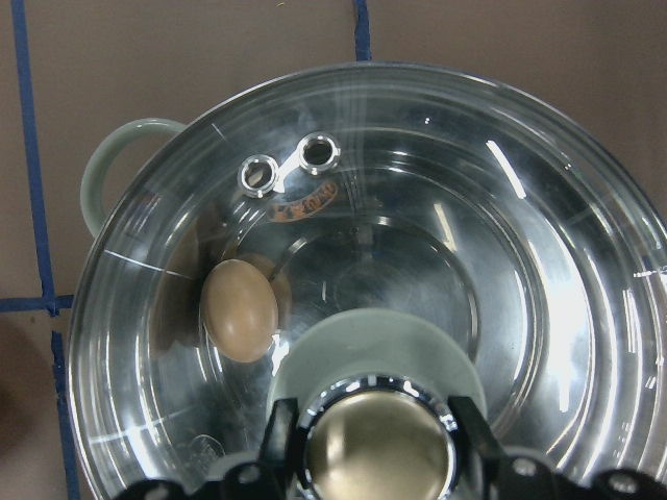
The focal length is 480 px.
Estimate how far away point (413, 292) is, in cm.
27.9
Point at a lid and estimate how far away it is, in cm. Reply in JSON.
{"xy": [513, 231], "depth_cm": 23.6}
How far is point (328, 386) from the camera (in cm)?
13.9
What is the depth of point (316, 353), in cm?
15.6
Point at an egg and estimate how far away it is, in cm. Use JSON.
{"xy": [240, 306], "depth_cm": 25.9}
